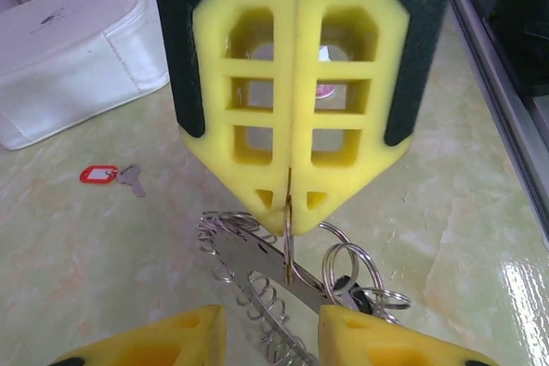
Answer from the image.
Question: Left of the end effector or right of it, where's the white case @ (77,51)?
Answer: Left.

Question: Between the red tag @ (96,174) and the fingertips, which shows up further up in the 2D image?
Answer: The red tag @ (96,174).

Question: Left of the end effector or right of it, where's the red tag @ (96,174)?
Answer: Left.

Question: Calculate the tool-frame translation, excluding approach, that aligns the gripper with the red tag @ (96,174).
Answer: 18.6 centimeters left and 10.4 centimeters down.

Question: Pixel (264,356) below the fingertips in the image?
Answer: Yes.

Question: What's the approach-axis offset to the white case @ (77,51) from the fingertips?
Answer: Approx. 34.9 centimeters.

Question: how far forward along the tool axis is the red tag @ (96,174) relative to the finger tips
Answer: Approx. 26.8 centimeters.

